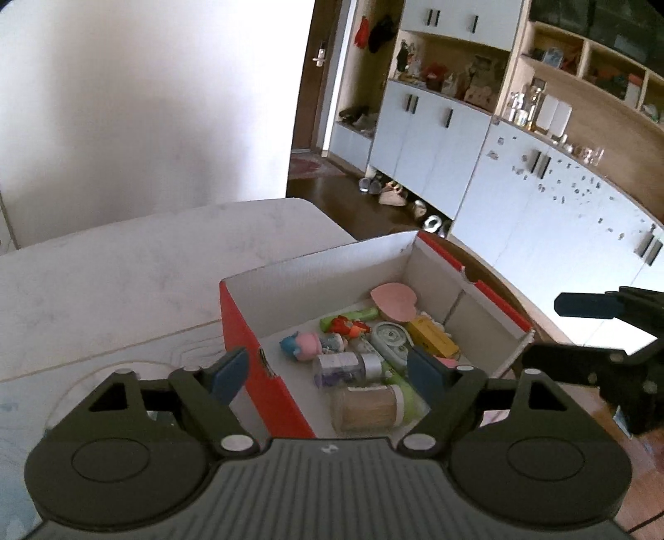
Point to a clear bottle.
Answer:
[344,366]

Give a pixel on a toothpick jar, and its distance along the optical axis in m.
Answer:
(367, 408), 0.275 m

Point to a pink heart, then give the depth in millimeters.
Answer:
[394,300], 421 millimeters

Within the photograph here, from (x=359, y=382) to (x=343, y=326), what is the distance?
0.075 m

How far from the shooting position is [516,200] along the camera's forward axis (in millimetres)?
1435

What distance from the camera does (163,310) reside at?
345mm

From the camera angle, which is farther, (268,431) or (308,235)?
(308,235)

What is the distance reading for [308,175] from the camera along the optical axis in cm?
237.5

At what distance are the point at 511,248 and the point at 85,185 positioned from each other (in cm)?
206.3

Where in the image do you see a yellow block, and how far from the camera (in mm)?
(431,339), 372 mm

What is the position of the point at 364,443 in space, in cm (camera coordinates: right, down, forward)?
(0.6, 3.6, 5.9)

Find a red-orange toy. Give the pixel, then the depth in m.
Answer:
[347, 325], 0.370 m

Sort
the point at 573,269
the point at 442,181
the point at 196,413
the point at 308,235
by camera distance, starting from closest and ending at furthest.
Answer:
1. the point at 196,413
2. the point at 308,235
3. the point at 573,269
4. the point at 442,181

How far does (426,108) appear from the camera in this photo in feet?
5.392

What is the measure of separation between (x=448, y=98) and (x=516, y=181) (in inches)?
25.40

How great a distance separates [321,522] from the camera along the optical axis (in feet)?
0.121

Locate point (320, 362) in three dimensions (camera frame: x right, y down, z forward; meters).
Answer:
(-0.018, 0.092, 0.318)

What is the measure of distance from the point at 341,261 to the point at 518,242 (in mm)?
1528

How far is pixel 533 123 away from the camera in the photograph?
1.295 metres

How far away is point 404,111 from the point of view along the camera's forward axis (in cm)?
176.5

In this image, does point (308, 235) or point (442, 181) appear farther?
point (442, 181)

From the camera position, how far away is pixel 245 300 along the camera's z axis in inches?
12.46

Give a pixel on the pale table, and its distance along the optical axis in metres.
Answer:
(125, 265), 0.381 metres
